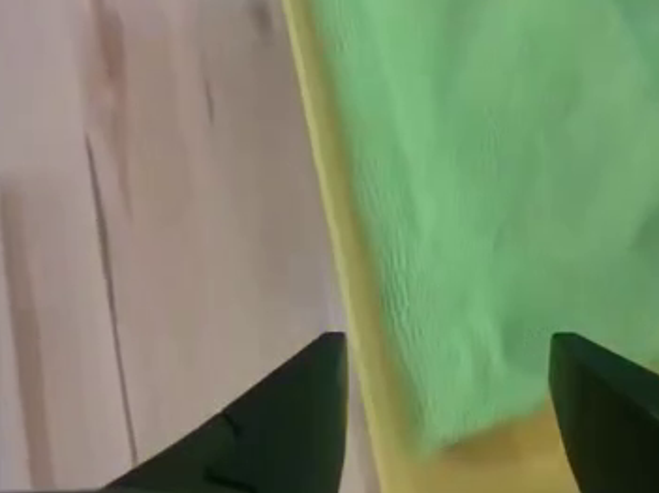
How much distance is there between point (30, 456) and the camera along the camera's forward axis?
258 millimetres

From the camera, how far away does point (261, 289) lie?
0.243 m

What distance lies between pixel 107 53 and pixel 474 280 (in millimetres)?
184

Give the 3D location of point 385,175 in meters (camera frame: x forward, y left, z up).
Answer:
(0.215, -0.020, 0.025)

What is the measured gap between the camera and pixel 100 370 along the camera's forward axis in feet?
0.836

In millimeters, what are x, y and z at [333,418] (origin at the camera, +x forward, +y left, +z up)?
(88, -1, -25)

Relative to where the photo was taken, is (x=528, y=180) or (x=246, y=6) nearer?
(x=528, y=180)

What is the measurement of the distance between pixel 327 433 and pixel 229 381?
162 millimetres

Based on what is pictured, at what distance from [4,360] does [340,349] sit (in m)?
0.217

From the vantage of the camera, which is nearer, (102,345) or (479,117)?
(479,117)

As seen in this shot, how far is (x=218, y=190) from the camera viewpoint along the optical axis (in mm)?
252

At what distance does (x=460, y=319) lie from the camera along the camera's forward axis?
203mm

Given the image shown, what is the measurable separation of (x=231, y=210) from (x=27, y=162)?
0.095m

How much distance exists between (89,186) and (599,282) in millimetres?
205

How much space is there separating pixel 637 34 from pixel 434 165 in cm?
8.4

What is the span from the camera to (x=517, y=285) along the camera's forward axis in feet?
0.658

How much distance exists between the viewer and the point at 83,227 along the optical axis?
26.5 cm

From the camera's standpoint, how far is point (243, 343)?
242 mm

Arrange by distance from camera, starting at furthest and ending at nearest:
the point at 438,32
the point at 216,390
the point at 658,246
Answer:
the point at 216,390 > the point at 438,32 > the point at 658,246

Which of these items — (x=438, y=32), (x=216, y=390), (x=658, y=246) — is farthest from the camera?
(x=216, y=390)

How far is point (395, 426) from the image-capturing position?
222mm

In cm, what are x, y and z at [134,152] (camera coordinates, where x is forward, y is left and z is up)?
(26.4, 7.9, 3.9)

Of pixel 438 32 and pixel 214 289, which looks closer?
pixel 438 32
